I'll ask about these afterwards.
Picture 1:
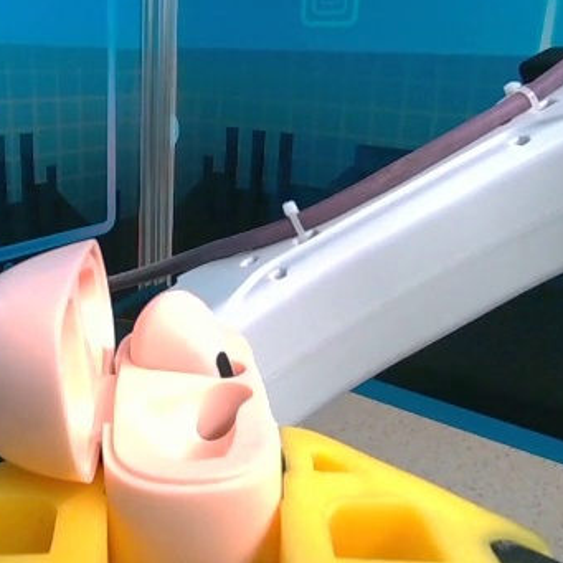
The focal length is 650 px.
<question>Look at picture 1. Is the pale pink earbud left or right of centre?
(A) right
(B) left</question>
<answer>(B)</answer>
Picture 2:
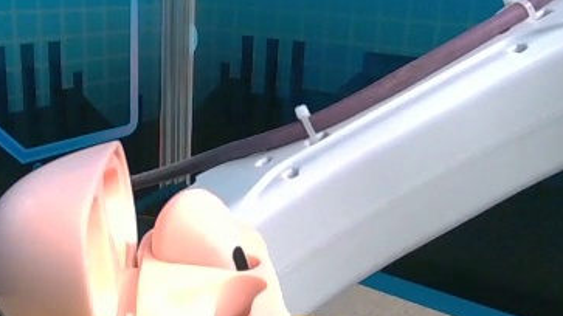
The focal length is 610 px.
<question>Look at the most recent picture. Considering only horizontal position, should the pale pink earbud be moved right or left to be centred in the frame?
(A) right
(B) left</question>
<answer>(A)</answer>
